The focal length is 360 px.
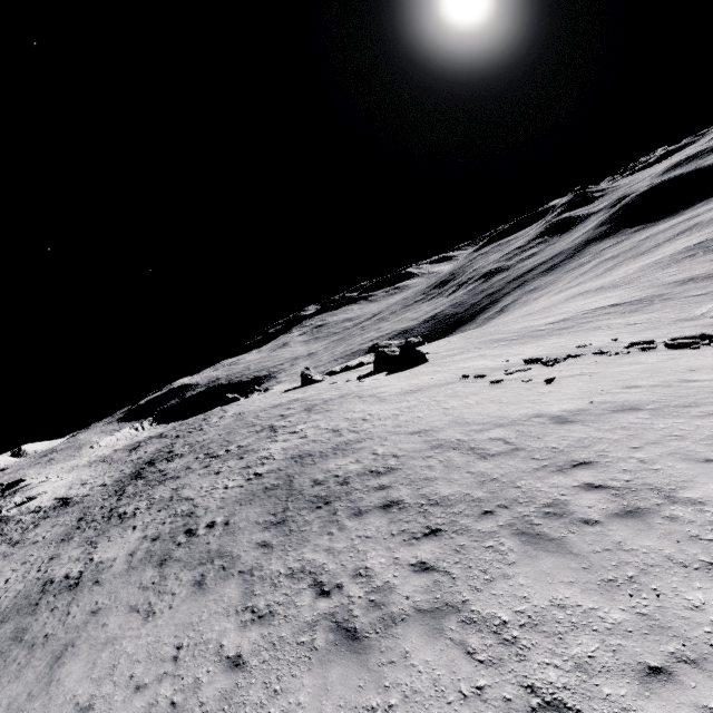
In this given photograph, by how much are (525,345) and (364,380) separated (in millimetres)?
15289

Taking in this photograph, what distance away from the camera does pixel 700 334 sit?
21.1 m

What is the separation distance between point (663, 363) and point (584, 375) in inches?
130

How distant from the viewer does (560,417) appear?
40.2 feet

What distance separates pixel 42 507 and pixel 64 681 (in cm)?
3607

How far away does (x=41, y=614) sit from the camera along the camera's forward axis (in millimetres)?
13203

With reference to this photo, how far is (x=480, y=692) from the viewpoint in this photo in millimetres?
4824

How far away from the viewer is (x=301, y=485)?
14375 millimetres

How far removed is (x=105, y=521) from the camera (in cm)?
2184

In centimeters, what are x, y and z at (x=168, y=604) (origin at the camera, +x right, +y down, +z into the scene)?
(-531, 701, 1009)

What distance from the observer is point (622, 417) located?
10852 mm

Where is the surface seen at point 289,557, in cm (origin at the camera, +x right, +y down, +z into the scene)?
(-186, 555, 984)

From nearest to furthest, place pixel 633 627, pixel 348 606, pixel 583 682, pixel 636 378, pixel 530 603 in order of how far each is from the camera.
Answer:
pixel 583 682 → pixel 633 627 → pixel 530 603 → pixel 348 606 → pixel 636 378

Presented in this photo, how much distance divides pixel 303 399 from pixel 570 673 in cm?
2995

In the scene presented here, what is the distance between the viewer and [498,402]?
15836 mm

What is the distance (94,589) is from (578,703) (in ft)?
52.3

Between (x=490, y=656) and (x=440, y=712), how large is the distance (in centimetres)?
102

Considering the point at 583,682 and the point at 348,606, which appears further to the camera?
the point at 348,606

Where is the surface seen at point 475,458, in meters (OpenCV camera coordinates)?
(3.73, 3.20, 11.20)

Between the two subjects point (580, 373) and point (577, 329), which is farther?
point (577, 329)

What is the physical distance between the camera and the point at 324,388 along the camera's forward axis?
3722 centimetres

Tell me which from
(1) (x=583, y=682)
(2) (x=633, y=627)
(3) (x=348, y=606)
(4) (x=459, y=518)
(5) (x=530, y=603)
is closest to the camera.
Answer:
(1) (x=583, y=682)
